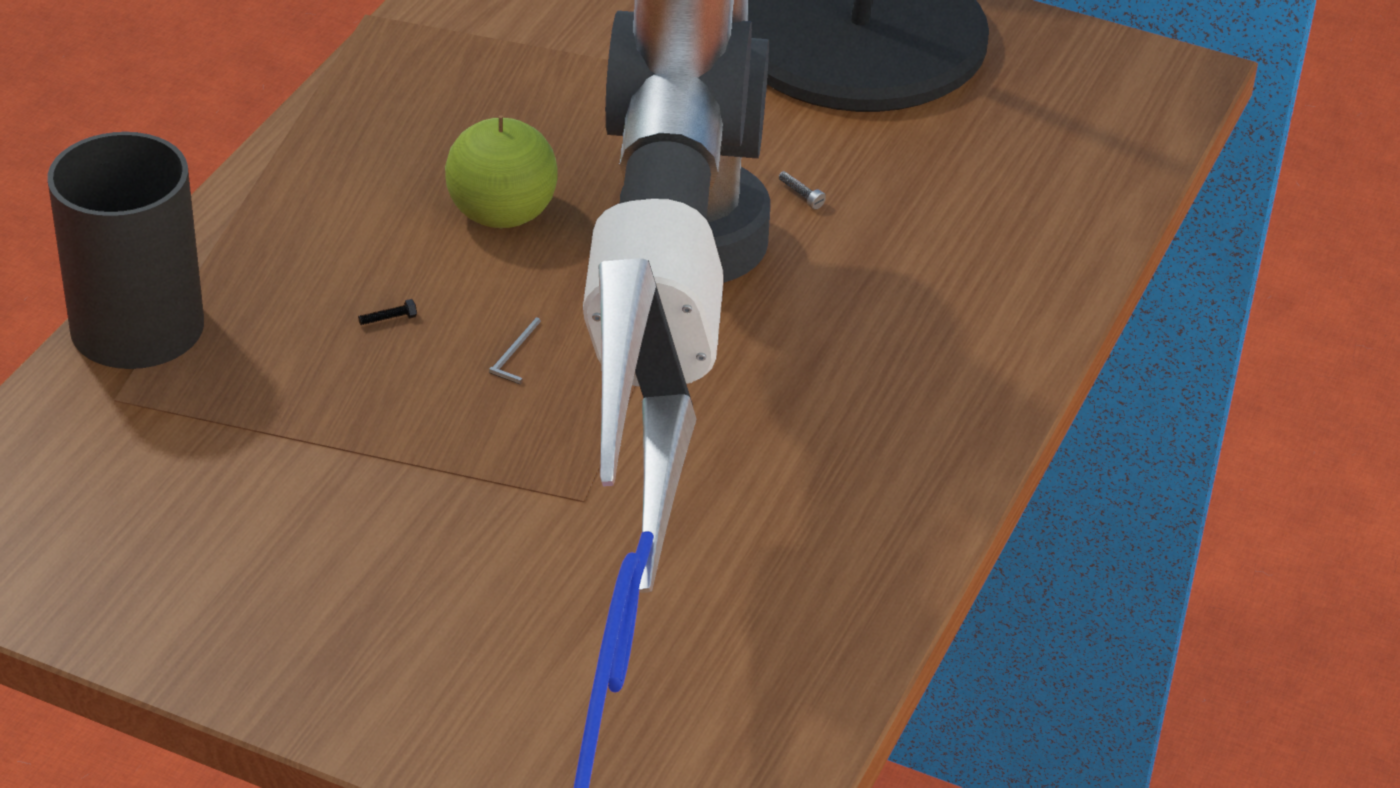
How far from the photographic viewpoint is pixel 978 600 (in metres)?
2.342

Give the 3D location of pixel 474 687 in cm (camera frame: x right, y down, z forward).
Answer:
(-11.0, 14.3, 137.9)

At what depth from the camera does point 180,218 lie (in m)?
1.502

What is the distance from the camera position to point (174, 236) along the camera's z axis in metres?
1.503

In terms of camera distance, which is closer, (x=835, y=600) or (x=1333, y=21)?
(x=835, y=600)

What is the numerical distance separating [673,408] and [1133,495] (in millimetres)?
880

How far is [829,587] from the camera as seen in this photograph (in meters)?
1.439

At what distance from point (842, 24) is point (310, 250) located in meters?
0.383

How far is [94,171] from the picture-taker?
1.535m

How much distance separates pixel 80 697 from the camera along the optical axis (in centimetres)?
138.2

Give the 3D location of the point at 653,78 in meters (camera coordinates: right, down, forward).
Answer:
(-0.024, -0.164, 1.471)

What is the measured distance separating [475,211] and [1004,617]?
2.838 ft

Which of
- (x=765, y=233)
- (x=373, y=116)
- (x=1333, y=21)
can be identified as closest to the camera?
(x=765, y=233)

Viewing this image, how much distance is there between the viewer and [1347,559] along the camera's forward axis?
2.724 m

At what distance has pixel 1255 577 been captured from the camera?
270.1 cm

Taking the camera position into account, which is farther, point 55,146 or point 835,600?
point 55,146

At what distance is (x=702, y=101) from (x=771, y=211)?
0.215 metres
